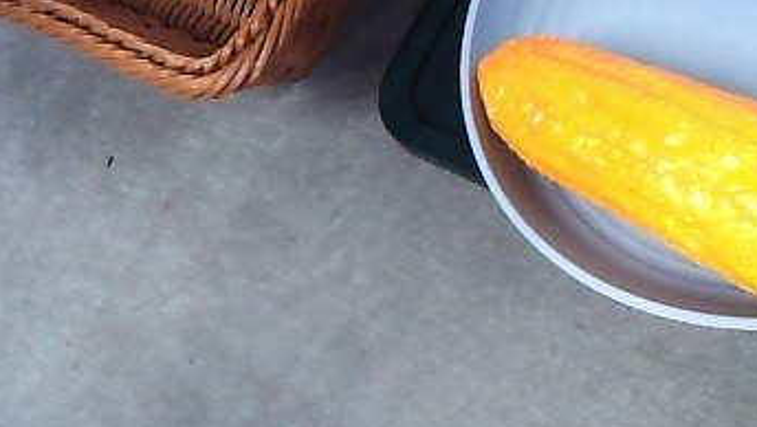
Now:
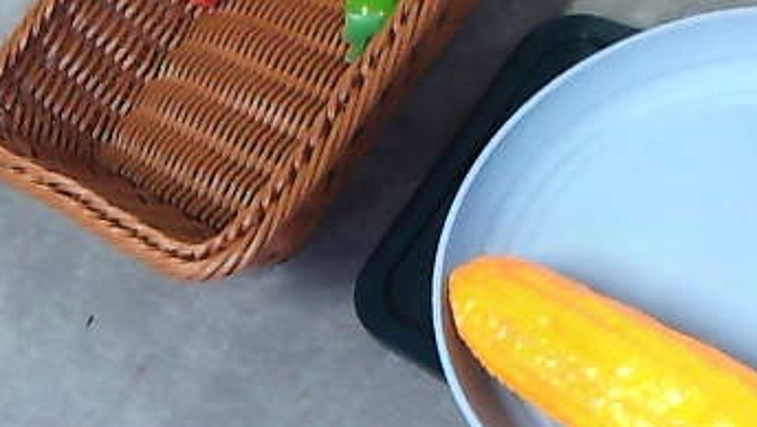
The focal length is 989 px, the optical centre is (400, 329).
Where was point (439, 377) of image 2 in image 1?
[474, 178]
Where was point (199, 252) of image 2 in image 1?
[207, 65]
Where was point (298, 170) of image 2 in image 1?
out of view
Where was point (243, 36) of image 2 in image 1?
out of view
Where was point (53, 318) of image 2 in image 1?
[73, 161]
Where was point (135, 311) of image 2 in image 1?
[154, 146]
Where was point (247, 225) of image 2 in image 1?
[255, 31]
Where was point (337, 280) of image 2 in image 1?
[360, 91]
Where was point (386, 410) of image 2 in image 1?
[422, 220]
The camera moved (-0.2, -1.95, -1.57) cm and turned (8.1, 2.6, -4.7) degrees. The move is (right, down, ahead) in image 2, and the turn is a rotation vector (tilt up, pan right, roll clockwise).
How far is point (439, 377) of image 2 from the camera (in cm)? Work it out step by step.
Match in image 1: (474, 178)
Lens distortion: small
With the camera's turn undone = (474, 178) rotated by (-8.1, -2.6, 4.7) degrees = (435, 324)
Disparity in y = 324 - 377 = -53 px
Pixels from centre = 324 - 329 = -5 px
Depth = (focal length · move down - pixels from centre · move ahead) / disparity = (989 · (-1.95) - (-5) · (-1.57)) / (-53) = (-1928.55 - 7.85) / (-53) = -1936.4 / (-53) = 36.5 cm
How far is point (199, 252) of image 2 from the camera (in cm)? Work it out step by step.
Match in image 1: (207, 65)
Lens distortion: small
With the camera's turn undone = (207, 65) rotated by (-8.1, -2.6, 4.7) degrees = (182, 192)
Disparity in y = 192 - 252 = -60 px
Pixels from centre = 192 - 329 = -137 px
Depth = (focal length · move down - pixels from centre · move ahead) / disparity = (989 · (-1.95) - (-137) · (-1.57)) / (-60) = (-1928.55 - 215.09) / (-60) = -2143.64 / (-60) = 35.7 cm
